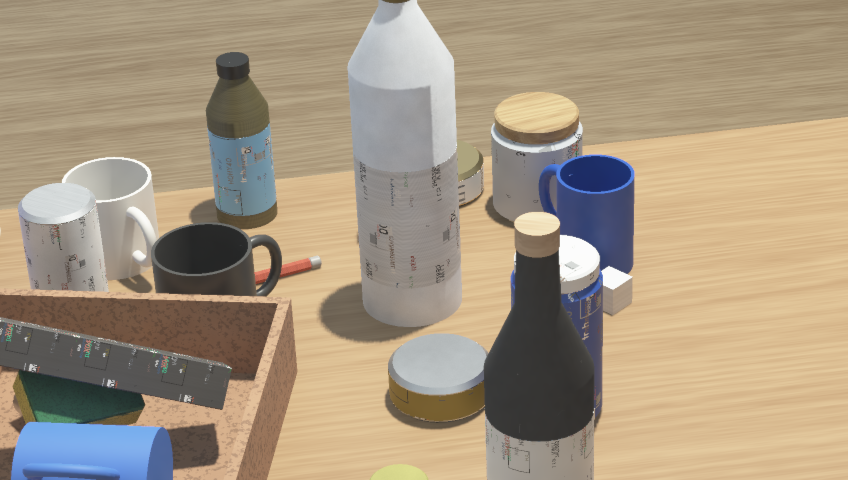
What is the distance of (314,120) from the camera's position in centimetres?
368.8

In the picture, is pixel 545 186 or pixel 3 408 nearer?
pixel 3 408

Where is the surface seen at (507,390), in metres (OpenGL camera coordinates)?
(0.056, -0.102, -1.421)

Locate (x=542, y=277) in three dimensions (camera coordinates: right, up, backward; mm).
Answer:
(78, -25, -1391)

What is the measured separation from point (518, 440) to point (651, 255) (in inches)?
19.88

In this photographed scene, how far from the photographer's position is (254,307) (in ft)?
5.68

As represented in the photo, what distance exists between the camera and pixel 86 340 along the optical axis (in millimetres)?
1620

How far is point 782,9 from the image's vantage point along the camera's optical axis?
3.99 metres

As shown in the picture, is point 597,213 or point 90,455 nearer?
point 90,455

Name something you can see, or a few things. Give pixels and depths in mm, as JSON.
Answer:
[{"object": "block", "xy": [616, 290], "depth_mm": 1818}, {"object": "bottle", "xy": [539, 372], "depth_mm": 1412}]

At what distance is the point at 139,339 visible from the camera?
1.76 metres

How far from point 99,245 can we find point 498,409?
0.51 m

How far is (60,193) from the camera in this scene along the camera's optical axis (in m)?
1.80

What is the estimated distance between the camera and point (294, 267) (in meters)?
1.90

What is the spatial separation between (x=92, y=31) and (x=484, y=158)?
2100mm

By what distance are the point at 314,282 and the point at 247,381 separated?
0.528 ft

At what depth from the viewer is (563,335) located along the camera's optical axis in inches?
55.69

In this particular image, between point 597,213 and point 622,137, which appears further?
point 622,137
